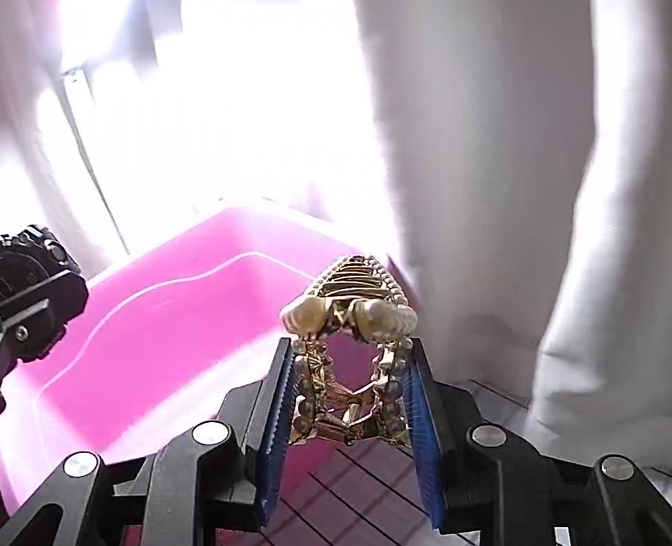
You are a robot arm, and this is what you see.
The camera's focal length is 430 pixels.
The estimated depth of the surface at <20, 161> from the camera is 20.2 in.
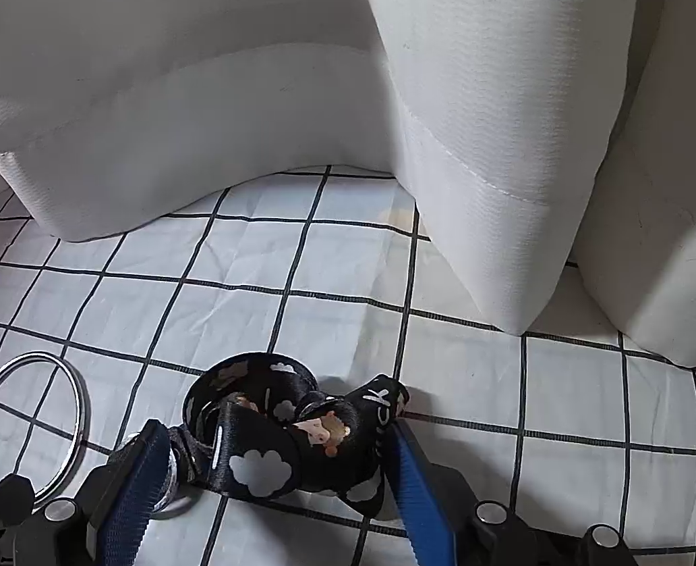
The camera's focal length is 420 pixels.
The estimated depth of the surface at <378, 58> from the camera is 5.6 in.
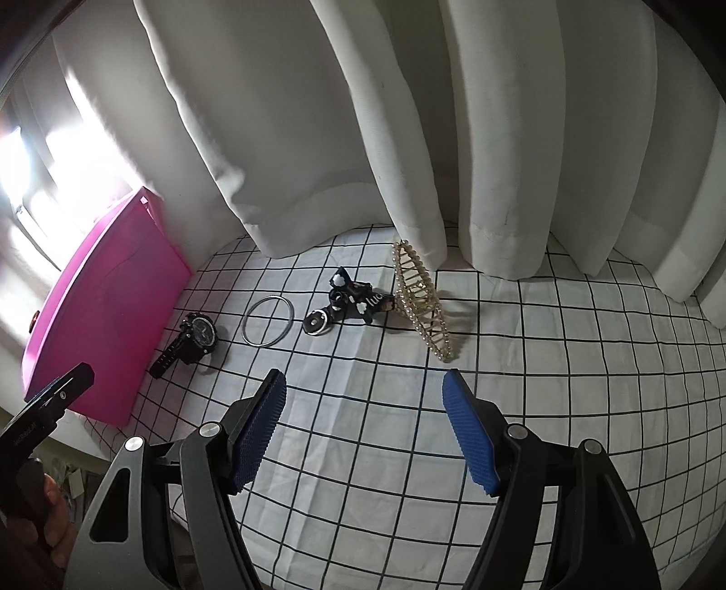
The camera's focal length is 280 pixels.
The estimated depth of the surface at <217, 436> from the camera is 2.7 in.
